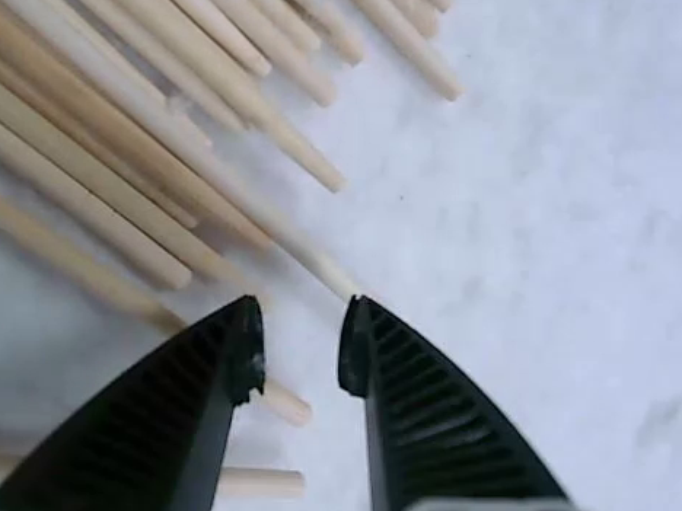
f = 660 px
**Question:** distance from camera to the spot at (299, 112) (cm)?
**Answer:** approximately 15.5 cm

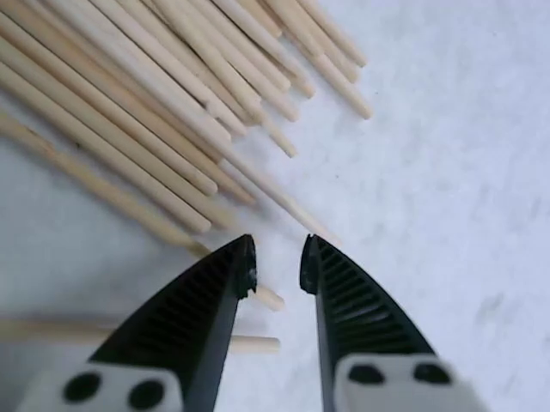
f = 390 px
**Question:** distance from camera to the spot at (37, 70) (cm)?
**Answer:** approximately 12.1 cm

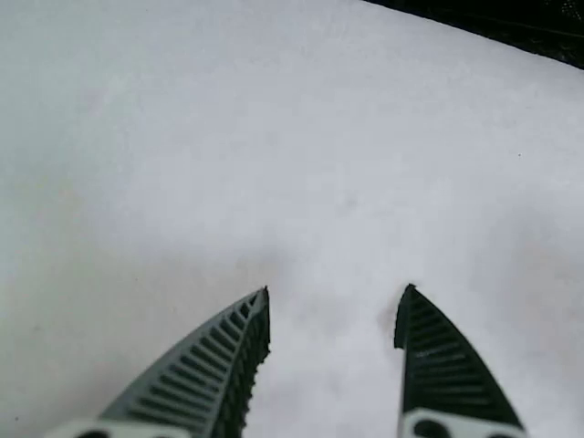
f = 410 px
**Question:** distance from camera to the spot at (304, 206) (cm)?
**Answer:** approximately 21.3 cm

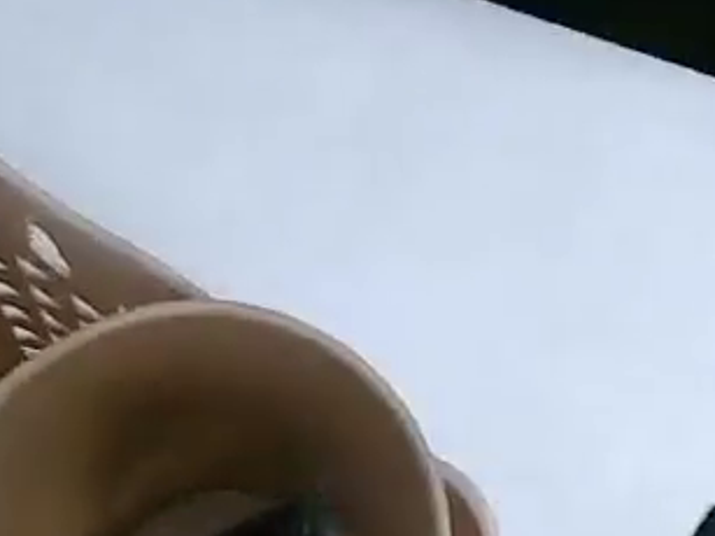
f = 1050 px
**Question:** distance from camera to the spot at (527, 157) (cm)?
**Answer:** approximately 37.6 cm

